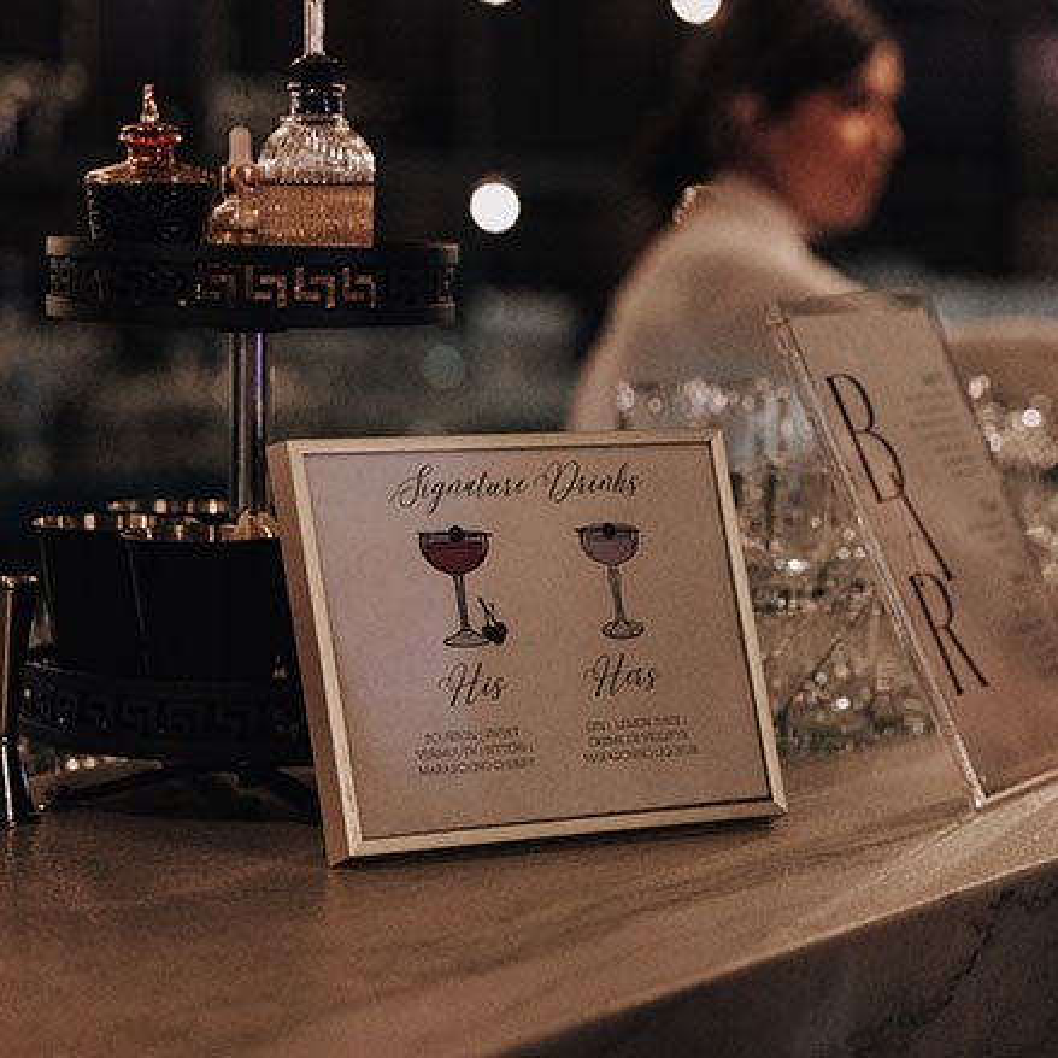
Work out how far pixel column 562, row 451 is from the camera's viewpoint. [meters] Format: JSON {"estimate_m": 1.98}
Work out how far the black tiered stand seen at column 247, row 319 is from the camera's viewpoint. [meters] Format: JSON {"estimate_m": 1.92}
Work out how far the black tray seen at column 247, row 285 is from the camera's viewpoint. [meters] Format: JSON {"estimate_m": 1.92}
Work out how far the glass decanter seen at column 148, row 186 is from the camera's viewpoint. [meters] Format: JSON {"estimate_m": 1.94}
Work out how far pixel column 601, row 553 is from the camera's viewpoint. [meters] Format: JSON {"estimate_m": 1.96}
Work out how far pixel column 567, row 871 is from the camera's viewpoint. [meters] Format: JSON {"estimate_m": 1.86}
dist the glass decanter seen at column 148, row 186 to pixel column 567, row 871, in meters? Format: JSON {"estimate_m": 0.48}
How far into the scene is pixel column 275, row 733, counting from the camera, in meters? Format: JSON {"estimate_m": 1.95}
